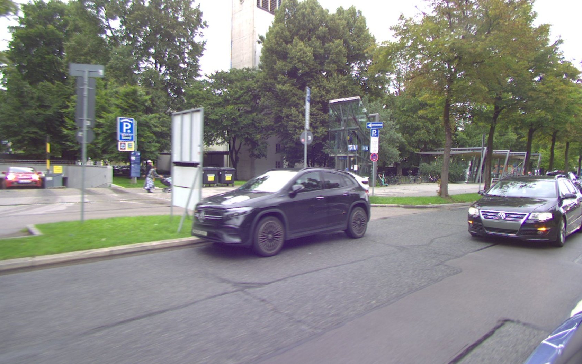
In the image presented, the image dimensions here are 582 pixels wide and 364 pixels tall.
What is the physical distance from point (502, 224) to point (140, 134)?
23.1 meters

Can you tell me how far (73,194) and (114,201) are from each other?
2770mm

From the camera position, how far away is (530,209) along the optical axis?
7317 mm

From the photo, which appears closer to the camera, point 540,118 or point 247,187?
point 247,187

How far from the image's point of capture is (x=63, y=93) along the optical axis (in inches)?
1623

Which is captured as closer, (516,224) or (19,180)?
(516,224)

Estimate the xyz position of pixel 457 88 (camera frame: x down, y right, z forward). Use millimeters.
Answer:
(-3884, 7159, 15013)

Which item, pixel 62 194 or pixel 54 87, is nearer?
pixel 62 194

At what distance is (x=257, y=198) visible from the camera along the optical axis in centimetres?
623

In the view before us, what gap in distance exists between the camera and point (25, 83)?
41.0 meters

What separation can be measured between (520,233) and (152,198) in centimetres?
1466

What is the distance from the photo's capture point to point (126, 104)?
76.9ft

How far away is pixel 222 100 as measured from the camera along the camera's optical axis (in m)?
34.9

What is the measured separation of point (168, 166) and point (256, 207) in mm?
61691

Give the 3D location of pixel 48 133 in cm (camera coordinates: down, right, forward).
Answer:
(-542, -2830, 3881)

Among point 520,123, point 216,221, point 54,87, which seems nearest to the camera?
point 216,221

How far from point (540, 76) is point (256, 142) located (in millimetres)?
26771

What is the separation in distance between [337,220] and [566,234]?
15.7 ft

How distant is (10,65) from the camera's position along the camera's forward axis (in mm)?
6807

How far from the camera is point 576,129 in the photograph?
95.8 feet

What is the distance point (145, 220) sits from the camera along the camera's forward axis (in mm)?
8760

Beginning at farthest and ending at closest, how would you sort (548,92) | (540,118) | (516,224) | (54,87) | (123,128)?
(54,87), (540,118), (123,128), (548,92), (516,224)

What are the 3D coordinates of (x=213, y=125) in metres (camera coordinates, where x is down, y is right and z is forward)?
(-5.44, -7.70, 33.68)
